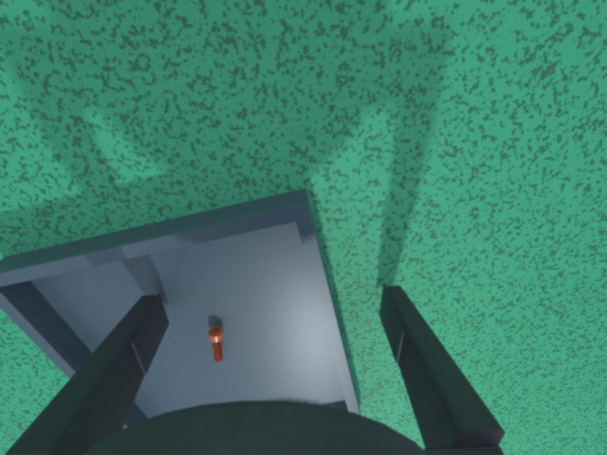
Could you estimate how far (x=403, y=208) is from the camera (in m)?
0.116

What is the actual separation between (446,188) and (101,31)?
0.393 feet

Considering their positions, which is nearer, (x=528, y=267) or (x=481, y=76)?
(x=481, y=76)

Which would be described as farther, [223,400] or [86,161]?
[223,400]

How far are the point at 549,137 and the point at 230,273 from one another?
126 mm

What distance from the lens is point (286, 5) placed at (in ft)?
0.277

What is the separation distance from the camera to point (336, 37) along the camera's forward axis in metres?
0.089

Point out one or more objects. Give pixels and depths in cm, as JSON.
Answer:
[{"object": "tray", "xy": [196, 300], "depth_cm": 13.1}, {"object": "bolt", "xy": [217, 344], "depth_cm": 13.8}]

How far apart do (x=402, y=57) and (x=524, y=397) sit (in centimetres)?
20.1

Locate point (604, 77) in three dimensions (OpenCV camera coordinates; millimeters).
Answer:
(95, -47, 96)

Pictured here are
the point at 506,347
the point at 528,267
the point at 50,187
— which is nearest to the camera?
the point at 50,187

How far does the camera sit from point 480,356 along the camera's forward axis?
160 mm

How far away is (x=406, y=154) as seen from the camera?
0.106 metres

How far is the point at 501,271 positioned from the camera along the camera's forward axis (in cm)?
13.3

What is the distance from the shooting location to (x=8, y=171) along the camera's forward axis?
0.343 feet

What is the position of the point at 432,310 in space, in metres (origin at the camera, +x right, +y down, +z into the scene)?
(0.060, 0.039, 0.143)

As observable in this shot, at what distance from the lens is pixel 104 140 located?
0.101 meters

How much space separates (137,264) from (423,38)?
0.416 ft
